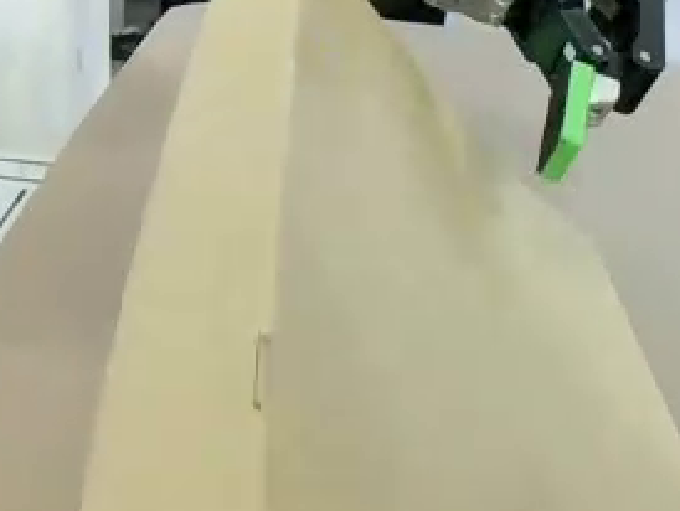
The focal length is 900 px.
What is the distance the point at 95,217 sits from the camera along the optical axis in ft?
1.684

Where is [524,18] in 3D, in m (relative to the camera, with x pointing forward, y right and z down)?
(0.325, 0.067, -0.089)

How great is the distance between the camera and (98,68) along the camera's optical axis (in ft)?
6.441

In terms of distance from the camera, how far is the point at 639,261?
51.6 cm

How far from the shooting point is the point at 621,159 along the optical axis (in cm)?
61.5

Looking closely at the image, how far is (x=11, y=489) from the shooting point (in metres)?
0.353

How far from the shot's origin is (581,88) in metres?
0.287

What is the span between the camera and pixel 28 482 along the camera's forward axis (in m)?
0.356

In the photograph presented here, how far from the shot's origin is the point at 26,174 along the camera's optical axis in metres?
0.795

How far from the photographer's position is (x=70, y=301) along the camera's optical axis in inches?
17.79
